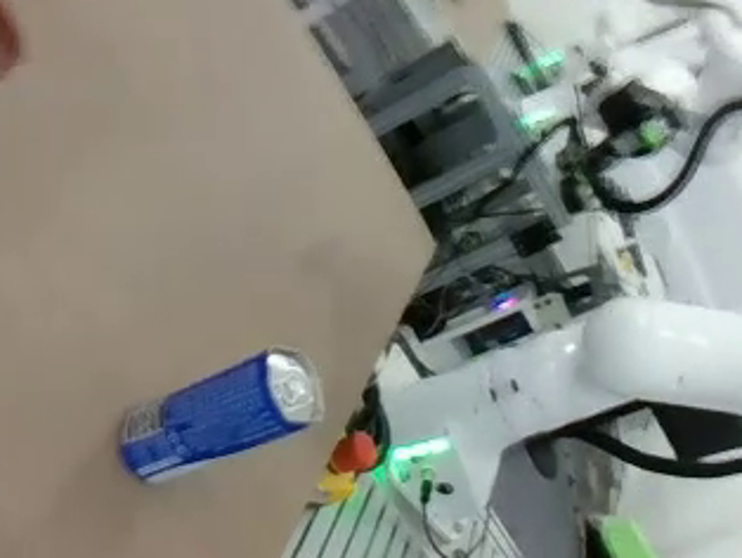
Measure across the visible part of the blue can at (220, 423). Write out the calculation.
Real size ~ 4.7 cm
Edges: (203, 380), (233, 454)
Size in the image = sqrt((233 - 203)**2 + (454 - 380)**2) = 80 px
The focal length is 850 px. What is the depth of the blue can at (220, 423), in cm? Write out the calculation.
Distance from the camera = focal length * real size / size in the image = 850 * 4.7 / 80 = 49.9 cm
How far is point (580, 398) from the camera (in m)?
0.944
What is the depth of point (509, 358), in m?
1.003
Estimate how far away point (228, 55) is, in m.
0.836
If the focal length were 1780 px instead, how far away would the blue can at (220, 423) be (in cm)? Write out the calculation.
Distance from the camera = focal length * real size / size in the image = 1780 * 4.7 / 80 = 104.6 cm
